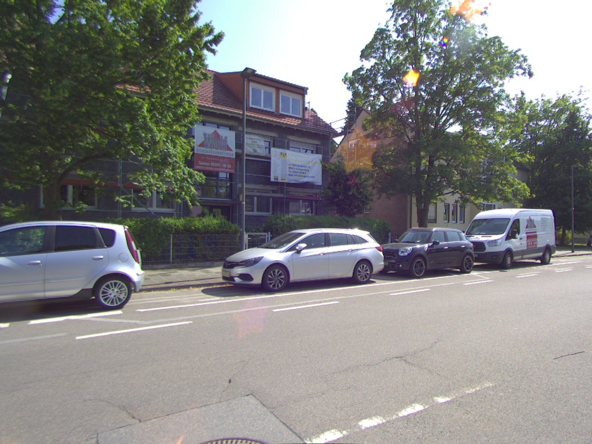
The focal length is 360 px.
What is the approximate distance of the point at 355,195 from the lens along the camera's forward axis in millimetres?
18037

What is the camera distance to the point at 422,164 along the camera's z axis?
25.5m

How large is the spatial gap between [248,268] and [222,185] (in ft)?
41.4

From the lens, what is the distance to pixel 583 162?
32568 mm

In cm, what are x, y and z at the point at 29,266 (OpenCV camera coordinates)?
(-430, 70, 621)

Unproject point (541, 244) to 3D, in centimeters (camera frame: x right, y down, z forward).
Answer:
(1167, 102, 1651)

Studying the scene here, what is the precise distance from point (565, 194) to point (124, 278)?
35529mm

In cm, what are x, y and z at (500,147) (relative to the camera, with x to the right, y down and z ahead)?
(1293, -453, 2216)

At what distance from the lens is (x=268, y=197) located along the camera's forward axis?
21.0 metres

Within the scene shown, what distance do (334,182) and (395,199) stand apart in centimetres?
1094

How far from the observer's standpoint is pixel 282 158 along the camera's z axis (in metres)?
20.1

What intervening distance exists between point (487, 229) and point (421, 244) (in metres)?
5.19

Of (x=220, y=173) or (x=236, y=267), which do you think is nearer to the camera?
(x=236, y=267)

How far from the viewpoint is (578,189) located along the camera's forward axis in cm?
3228

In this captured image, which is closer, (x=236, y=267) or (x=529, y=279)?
(x=236, y=267)

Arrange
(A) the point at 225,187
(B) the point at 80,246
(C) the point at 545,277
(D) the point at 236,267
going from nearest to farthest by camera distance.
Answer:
(B) the point at 80,246
(D) the point at 236,267
(C) the point at 545,277
(A) the point at 225,187

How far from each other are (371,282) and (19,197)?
13891mm

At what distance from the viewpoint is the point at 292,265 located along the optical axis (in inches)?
348

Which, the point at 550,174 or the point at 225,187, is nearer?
the point at 225,187

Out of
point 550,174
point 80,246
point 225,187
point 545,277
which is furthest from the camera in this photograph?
point 550,174

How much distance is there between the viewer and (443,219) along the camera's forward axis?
2954 cm

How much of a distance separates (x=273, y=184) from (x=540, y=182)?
27.5 metres

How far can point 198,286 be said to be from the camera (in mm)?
8988
